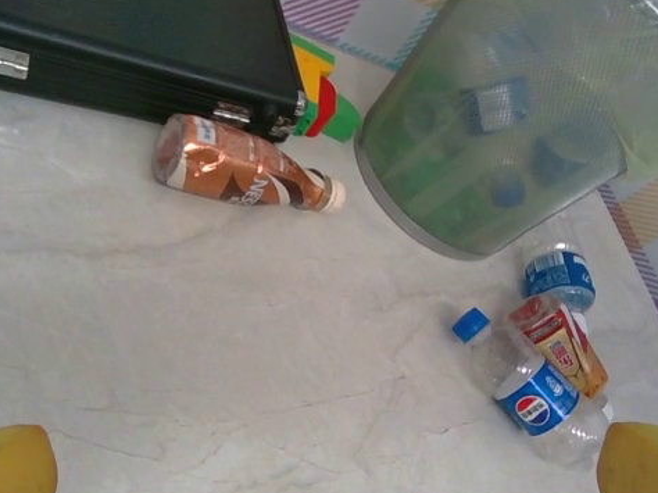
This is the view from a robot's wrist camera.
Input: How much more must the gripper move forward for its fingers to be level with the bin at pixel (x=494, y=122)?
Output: about 37.3 centimetres
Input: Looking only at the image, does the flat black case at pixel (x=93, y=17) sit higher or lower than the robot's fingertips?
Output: higher
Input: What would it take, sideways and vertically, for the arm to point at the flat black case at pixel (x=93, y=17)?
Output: 16.6 centimetres left and 5.1 centimetres up
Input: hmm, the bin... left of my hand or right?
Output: right
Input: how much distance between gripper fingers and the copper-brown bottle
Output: about 33.4 centimetres
